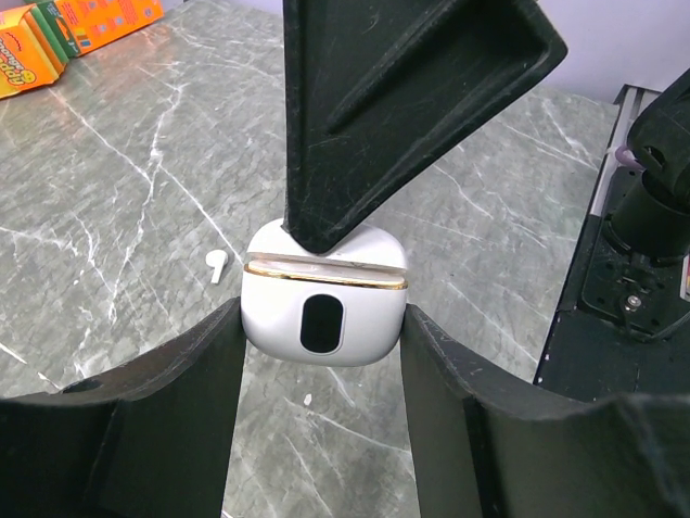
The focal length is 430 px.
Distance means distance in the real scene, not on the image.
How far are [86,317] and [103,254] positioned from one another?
66 mm

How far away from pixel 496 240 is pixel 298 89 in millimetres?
326

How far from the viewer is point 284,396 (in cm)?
29.8

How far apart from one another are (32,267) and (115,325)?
0.359 ft

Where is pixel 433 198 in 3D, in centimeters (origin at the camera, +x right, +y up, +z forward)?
(8.8, 6.1, 42.5)

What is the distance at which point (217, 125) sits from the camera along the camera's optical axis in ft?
1.652

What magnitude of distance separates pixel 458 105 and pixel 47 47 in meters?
0.646

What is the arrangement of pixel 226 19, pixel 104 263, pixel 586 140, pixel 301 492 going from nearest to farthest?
pixel 301 492, pixel 104 263, pixel 586 140, pixel 226 19

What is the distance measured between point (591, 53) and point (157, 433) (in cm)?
67.0

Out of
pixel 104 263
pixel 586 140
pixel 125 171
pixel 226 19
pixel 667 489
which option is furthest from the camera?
pixel 226 19

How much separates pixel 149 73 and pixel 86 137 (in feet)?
0.491

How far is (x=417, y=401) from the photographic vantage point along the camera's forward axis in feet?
0.379

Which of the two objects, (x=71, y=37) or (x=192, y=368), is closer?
(x=192, y=368)

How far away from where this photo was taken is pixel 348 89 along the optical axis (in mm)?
105

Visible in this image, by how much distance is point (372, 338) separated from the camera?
0.434 feet

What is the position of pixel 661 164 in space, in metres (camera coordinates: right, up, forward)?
(0.224, 0.067, 0.298)

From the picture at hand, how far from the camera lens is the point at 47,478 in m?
0.050

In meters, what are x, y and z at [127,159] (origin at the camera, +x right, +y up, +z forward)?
(-0.239, 0.109, 0.463)

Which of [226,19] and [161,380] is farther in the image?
[226,19]

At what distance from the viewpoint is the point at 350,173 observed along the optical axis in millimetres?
113

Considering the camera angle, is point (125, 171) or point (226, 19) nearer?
point (125, 171)

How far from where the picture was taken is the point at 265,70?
58.6 cm

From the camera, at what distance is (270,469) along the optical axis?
0.879ft
